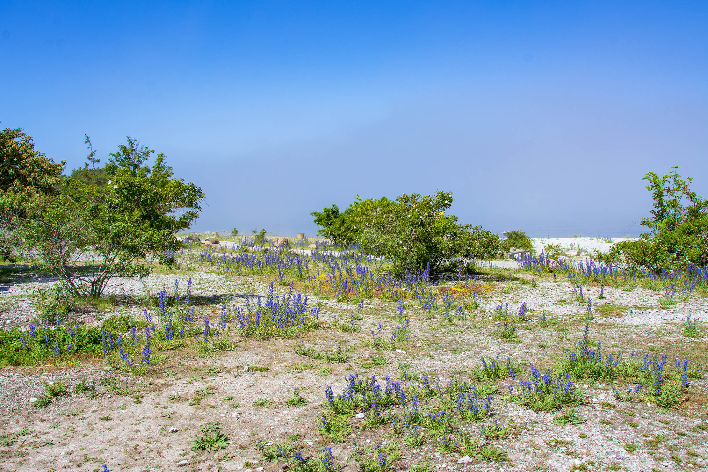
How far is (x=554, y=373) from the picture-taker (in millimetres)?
5195

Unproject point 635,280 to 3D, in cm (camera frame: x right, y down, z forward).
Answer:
(782, 123, 1145)

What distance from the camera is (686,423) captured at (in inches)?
156

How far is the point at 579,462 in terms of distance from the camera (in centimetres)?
348

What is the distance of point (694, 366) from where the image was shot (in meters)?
5.18

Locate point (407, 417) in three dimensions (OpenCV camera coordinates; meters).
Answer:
(0.55, 1.87, 4.24)

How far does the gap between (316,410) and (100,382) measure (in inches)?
118

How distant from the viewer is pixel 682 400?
4375 millimetres

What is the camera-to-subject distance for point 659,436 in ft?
12.3

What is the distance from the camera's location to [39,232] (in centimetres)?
908

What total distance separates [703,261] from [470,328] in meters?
8.52

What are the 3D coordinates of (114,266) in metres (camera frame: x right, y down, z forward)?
(-5.84, 0.75, 10.03)

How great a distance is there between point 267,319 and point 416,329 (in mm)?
3008

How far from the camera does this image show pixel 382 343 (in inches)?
278

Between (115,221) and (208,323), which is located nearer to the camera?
(208,323)

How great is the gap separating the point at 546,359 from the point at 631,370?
1.08m

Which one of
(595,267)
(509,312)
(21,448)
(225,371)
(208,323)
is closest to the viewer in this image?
(21,448)

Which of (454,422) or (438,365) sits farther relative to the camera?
(438,365)

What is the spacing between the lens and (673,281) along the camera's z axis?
10695 mm

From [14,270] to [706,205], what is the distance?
77.9ft

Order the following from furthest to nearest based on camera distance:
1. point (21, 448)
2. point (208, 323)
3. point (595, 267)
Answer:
point (595, 267) > point (208, 323) > point (21, 448)

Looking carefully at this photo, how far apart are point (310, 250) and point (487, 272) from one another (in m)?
12.1

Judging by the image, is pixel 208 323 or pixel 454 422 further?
pixel 208 323
